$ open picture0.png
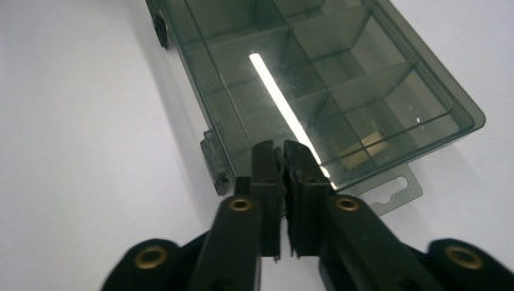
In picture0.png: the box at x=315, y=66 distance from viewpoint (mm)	198
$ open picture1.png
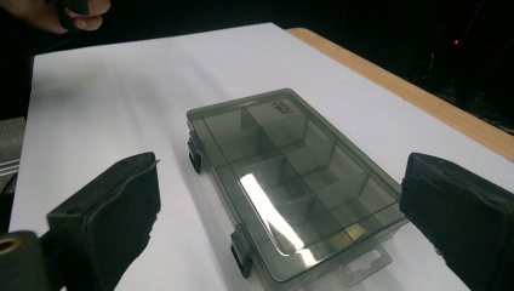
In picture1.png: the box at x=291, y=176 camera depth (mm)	230
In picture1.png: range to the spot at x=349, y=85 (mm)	440
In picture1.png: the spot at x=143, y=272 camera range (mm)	200
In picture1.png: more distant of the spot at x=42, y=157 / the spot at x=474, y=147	spot at x=474, y=147
